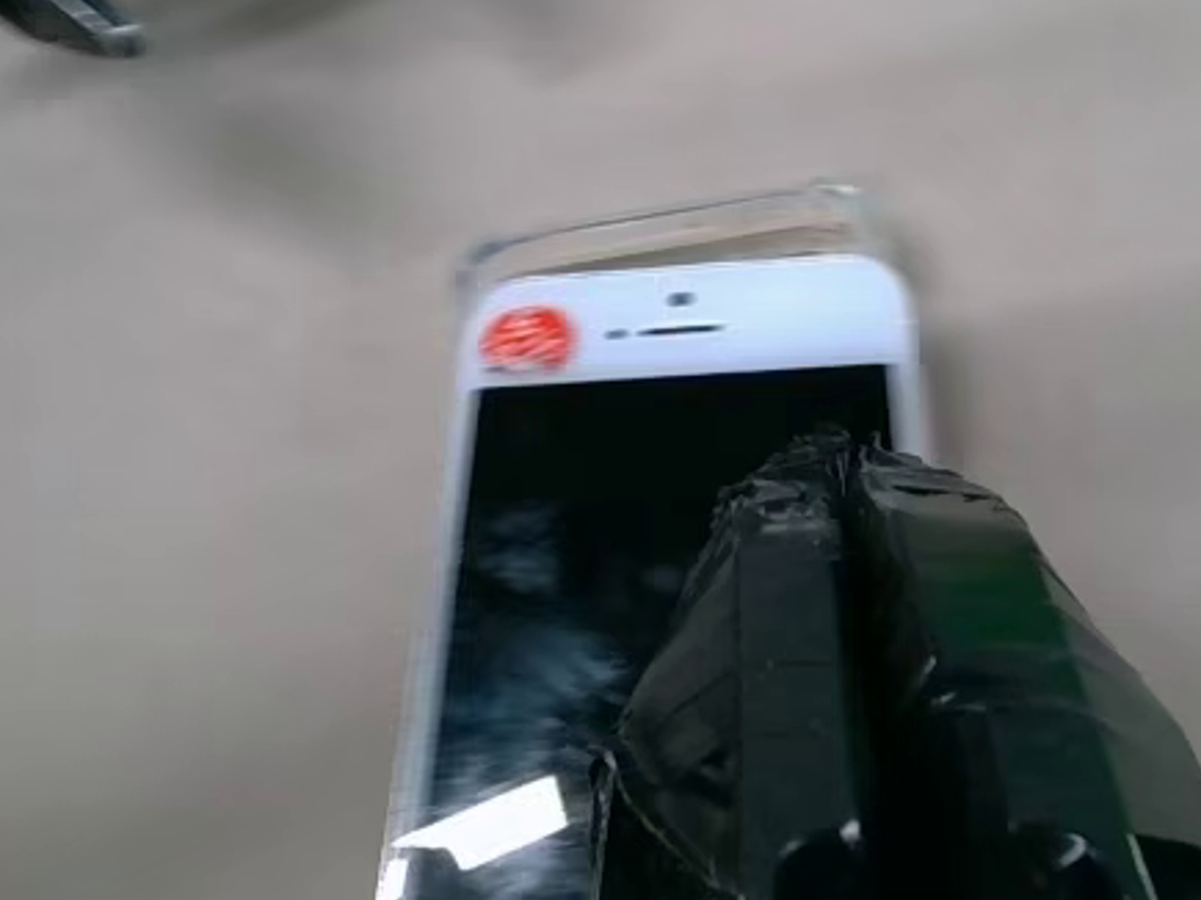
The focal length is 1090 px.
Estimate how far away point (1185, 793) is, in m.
0.06
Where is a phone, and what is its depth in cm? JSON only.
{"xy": [622, 393], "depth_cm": 13.5}
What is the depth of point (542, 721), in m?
0.12
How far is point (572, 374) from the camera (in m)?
0.14
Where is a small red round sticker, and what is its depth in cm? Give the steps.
Position in the image: (531, 338)
Opposite edges: (481, 338), (572, 338)
Size in pixels = 572 - 481 = 91 px
True size: about 1.2 cm
Depth = focal length * true size / size in pixels = 1090 * 1.2 / 91 = 14.4 cm
